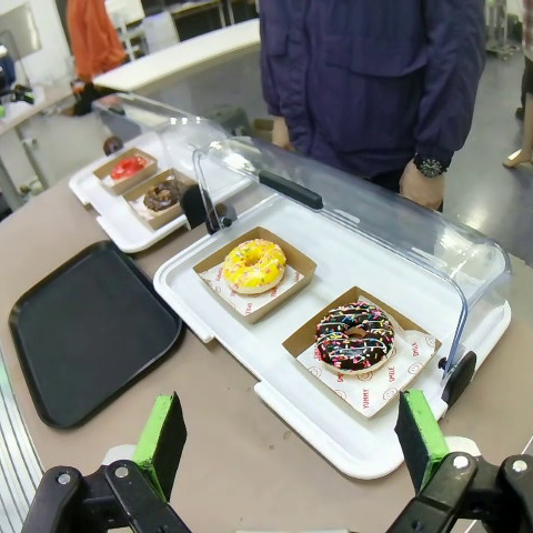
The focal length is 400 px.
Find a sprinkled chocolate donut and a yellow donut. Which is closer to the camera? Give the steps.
Sprinkled chocolate donut: pixel (355, 333), depth ≈ 46.1 cm
Yellow donut: pixel (254, 267), depth ≈ 56.5 cm
Comparison: 46.1 < 56.5
Closer to the camera: sprinkled chocolate donut
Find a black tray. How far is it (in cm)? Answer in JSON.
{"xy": [91, 327], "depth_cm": 56.2}
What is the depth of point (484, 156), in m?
2.513
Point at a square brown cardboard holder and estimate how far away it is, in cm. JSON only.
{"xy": [299, 261], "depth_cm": 58.2}
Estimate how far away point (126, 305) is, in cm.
58.7
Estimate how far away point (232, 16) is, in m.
3.531
